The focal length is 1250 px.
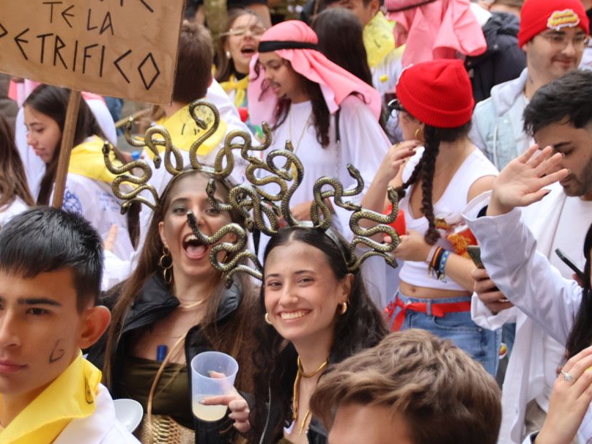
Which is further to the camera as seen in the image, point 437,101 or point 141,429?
point 437,101

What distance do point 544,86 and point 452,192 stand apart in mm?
748

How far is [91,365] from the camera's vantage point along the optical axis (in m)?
2.86

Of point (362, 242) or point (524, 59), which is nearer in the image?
point (362, 242)

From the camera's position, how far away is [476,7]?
28.4 ft

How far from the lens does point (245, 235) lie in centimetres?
403

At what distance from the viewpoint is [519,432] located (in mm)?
4526

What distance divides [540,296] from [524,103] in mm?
2176

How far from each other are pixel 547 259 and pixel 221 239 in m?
1.30

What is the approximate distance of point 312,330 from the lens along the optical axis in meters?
3.70

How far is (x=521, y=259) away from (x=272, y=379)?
100 centimetres

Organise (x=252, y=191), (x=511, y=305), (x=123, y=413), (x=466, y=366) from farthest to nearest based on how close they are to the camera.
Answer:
1. (x=511, y=305)
2. (x=252, y=191)
3. (x=123, y=413)
4. (x=466, y=366)

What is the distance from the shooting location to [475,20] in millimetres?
7689

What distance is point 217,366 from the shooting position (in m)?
3.93

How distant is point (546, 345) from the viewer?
4.50 metres

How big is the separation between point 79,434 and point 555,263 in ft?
8.14

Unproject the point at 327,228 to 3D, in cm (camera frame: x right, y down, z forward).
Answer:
(9, 2, 384)

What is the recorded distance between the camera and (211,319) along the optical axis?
4.21 metres

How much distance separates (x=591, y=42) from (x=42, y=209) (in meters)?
5.51

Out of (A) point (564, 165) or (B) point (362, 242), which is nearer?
(B) point (362, 242)

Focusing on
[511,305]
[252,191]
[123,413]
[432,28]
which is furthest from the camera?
[432,28]

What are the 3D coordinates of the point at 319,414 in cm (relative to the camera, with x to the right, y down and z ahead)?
(5, 40, 262)

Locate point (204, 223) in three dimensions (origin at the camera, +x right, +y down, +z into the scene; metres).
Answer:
(-0.32, 0.01, 4.39)
